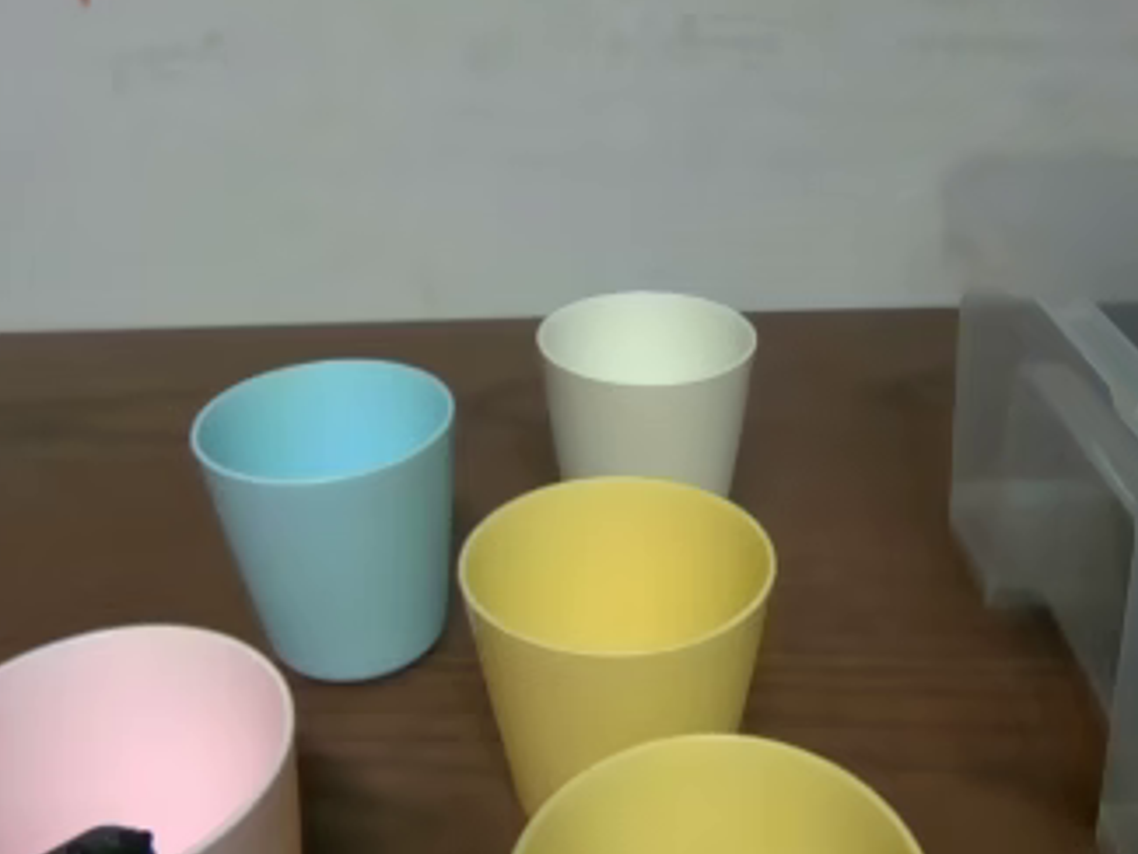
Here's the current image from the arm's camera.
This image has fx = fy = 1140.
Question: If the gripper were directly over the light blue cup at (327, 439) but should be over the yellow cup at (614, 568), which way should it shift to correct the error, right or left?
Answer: right

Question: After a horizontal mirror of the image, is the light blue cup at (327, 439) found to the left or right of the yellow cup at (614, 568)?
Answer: right

